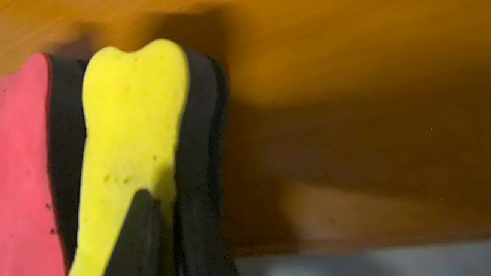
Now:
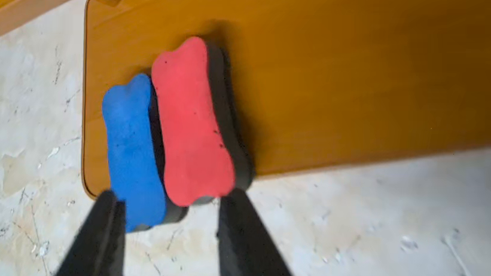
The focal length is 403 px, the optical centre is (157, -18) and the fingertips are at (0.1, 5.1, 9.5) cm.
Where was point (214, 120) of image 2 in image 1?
[47, 187]
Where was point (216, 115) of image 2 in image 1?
[52, 178]
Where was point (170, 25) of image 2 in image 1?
[35, 31]
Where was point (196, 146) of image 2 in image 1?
[25, 226]
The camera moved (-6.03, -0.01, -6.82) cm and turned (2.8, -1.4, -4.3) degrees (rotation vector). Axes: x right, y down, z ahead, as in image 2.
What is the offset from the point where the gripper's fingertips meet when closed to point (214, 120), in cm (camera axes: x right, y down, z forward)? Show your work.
In image 1: (47, 187)
Lens distortion: small
Corrected for the turn = (47, 187) rotated by (-2.8, 1.4, 4.3) degrees = (39, 202)
Parallax in x = 39 - 214 = -175 px
Pixels from centre = 39 - 157 = -118 px
Depth = (focal length * move right - pixels from centre * move ahead) / parallax = (403 * (-6.03) - (-118) * (-6.82)) / (-175) = (-2430.09 - 804.76) / (-175) = -3234.85 / (-175) = 18.5 cm
Right of the camera: about 2.6 cm
Down from the camera: about 6.0 cm
Offset = (right, down, depth) - fingertips = (2.6, 6.0, 18.5) - (0.1, 5.1, 9.5) = (2.5, 0.9, 9.0) cm
Is that point where the fingertips would close? no
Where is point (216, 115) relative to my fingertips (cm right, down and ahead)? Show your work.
In image 1: (52, 178)
Lens distortion: small
Corrected for the turn = (52, 178) rotated by (-2.8, 1.4, 4.3) degrees = (45, 193)
Parallax in x = 45 - 216 = -171 px
Pixels from centre = 45 - 157 = -112 px
Depth = (focal length * move right - pixels from centre * move ahead) / parallax = (403 * (-6.03) - (-112) * (-6.82)) / (-171) = (-2430.09 - 763.84) / (-171) = -3193.93 / (-171) = 18.7 cm
Right of the camera: about 2.8 cm
Down from the camera: about 5.8 cm
Offset = (right, down, depth) - fingertips = (2.8, 5.8, 18.7) - (0.1, 5.1, 9.5) = (2.7, 0.7, 9.2) cm
Is that point where the fingertips would close? no
